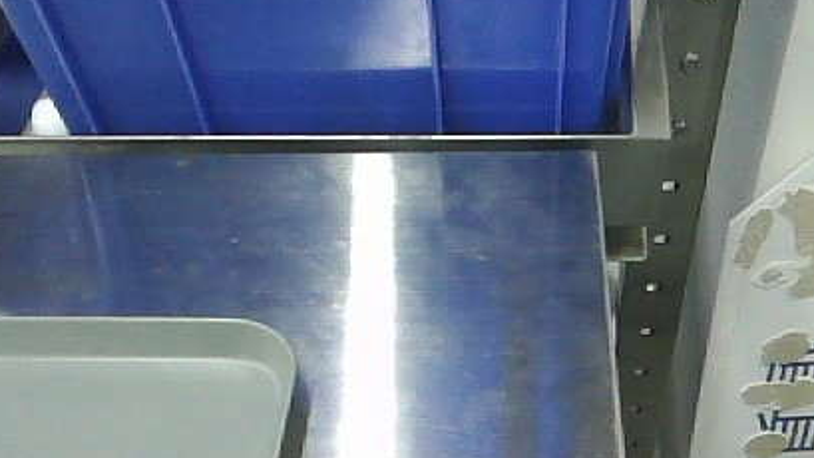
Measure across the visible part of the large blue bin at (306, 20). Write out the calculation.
Real span ≈ 30.4 cm
Edges: (12, 20), (627, 20)
Span in the image = 627 - 12 = 615 px
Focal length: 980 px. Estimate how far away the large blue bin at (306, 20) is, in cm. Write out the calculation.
Distance from the camera = focal length * real span / span in the image = 980 * 30.4 / 615 = 48.4 cm
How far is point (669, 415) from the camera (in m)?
1.073
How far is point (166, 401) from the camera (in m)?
0.385
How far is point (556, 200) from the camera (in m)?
0.471
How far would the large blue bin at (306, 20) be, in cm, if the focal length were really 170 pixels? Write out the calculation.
Distance from the camera = focal length * real span / span in the image = 170 * 30.4 / 615 = 8.4 cm
